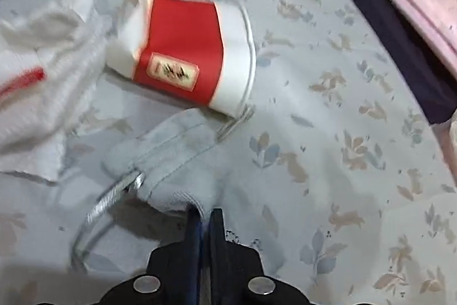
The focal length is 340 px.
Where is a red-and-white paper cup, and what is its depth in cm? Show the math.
Position in the image: (188, 52)
Endpoints: (118, 23), (255, 68)
Size in pixels = √((255 - 118)² + (68 - 23)²) = 144 px
Actual size ≈ 8.5 cm
Depth = focal length × actual size / size in pixels = 340 × 8.5 / 144 = 20.1 cm
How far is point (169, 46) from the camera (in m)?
0.190
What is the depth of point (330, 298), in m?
0.171
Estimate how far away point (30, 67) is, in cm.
14.9
